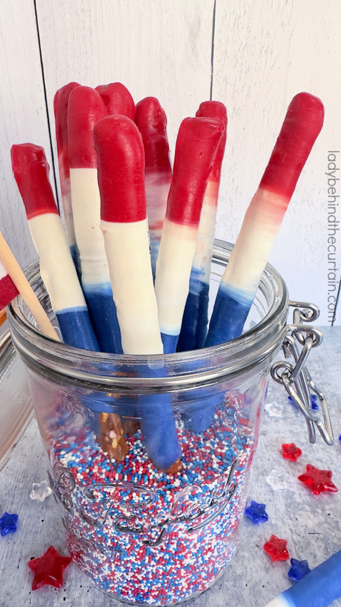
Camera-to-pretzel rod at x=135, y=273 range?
~224 mm.

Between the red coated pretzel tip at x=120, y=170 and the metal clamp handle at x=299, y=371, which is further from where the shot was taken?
The metal clamp handle.

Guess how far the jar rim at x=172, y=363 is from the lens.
~233 mm.

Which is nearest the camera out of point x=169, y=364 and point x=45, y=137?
Point x=169, y=364.

